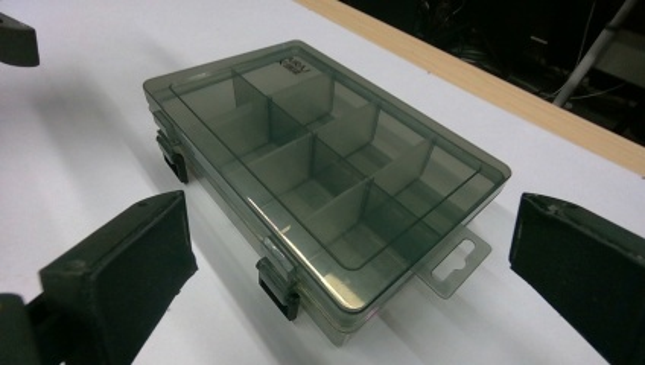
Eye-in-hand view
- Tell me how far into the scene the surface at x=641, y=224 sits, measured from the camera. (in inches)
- 8.9 in.
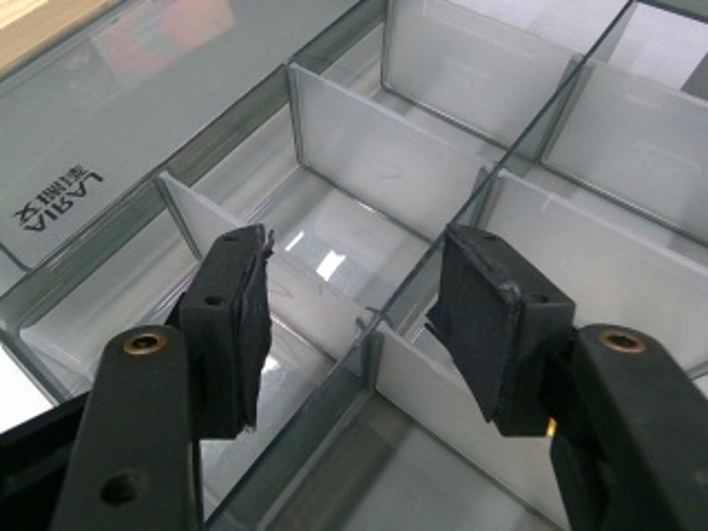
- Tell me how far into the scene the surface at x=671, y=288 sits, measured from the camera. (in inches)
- 4.2 in.
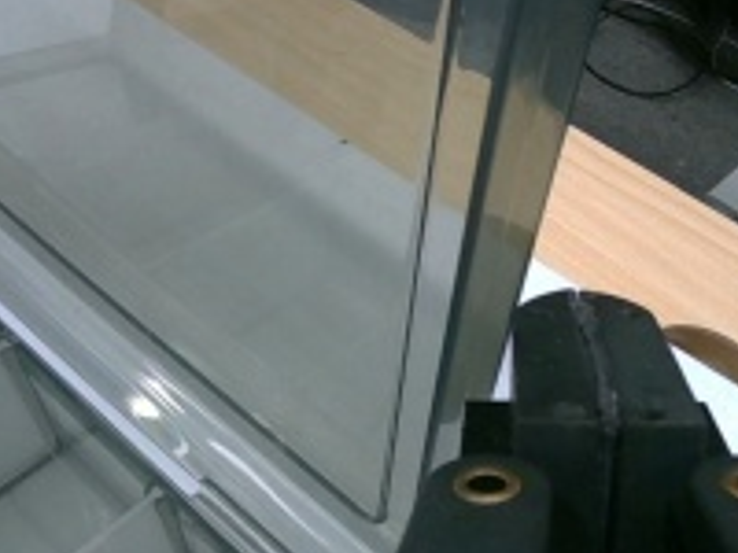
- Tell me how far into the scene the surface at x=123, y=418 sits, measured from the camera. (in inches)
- 6.5 in.
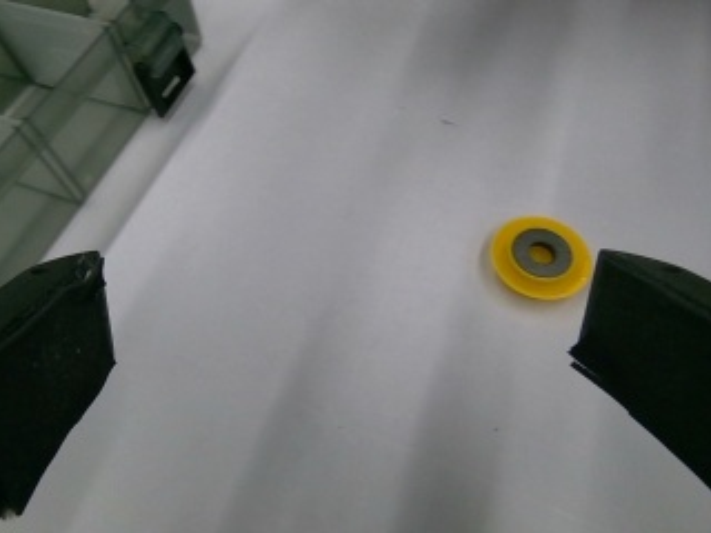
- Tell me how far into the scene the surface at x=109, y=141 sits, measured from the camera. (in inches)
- 6.8 in.
